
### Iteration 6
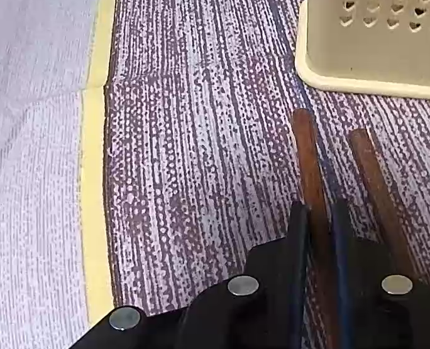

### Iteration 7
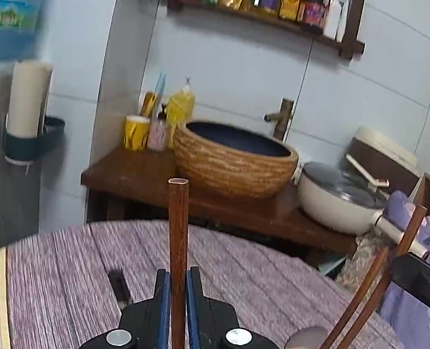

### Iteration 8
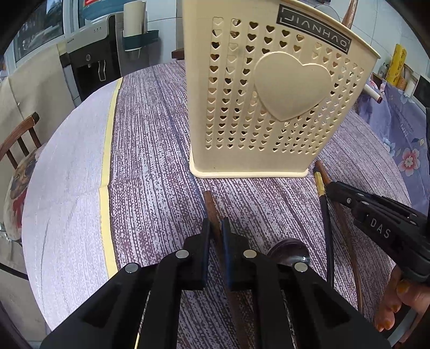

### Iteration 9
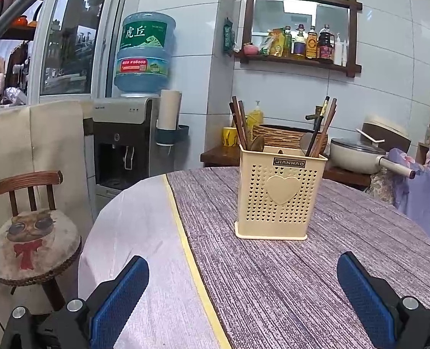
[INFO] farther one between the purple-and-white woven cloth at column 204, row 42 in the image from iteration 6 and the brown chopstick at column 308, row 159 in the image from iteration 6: purple-and-white woven cloth
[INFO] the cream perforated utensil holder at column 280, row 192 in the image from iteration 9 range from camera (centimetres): 37
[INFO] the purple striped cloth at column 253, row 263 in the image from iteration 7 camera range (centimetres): 60
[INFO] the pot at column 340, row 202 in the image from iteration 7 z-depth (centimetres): 78
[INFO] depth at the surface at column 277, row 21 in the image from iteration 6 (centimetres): 18
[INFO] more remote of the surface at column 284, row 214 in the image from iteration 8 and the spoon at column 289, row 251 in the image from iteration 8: surface at column 284, row 214 in the image from iteration 8
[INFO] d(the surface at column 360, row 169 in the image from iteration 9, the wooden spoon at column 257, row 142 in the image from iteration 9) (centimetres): 75
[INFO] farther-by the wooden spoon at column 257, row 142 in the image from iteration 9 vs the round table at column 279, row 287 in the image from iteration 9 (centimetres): 11
